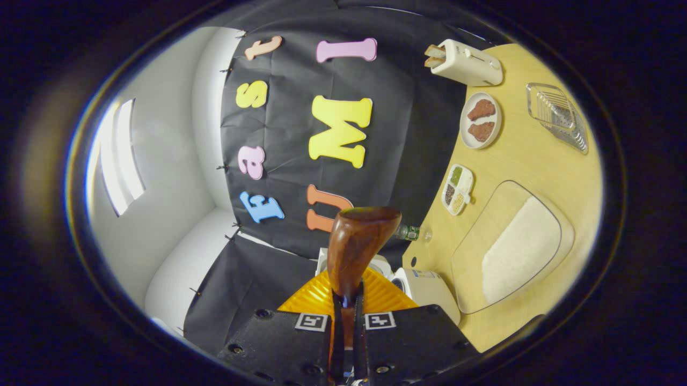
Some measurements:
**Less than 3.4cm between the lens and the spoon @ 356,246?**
Nope

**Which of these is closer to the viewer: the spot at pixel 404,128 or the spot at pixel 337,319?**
The spot at pixel 337,319

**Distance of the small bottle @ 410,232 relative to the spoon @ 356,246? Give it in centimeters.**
Approximately 61.4cm

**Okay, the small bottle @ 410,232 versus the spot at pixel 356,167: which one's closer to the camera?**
The small bottle @ 410,232

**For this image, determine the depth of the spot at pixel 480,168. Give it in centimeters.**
Approximately 38.8cm

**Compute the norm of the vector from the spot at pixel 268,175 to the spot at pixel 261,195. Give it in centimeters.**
Approximately 17.2cm

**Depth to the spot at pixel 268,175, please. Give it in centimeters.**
Approximately 96.5cm

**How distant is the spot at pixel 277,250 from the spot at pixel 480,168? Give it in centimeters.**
Approximately 118.4cm

